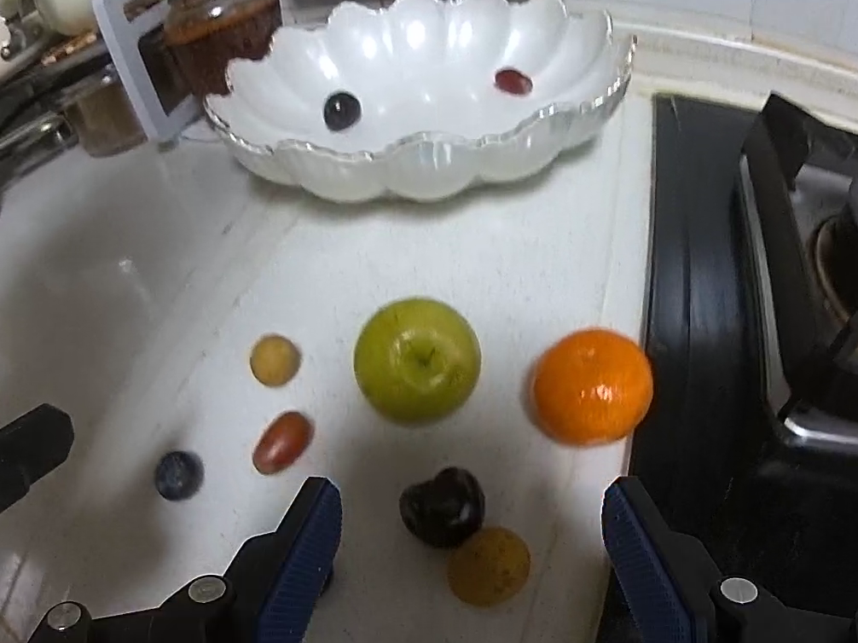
Q: In a horizontally flipped copy of this photo, which side would the orange near [593, 385] be on compared with the small tan fruit near [275, 359], right or left?
A: right B: left
A: B
Q: If this photo were flipped horizontally, left to right, would the small tan fruit near [275, 359] be on the left or right side of the green apple?
A: left B: right
A: B
Q: If a cloth were dragged sideways across the view toward the right, which would be the final one it met, the green apple or the orange near [593, 385]?
A: the green apple B: the orange
A: B
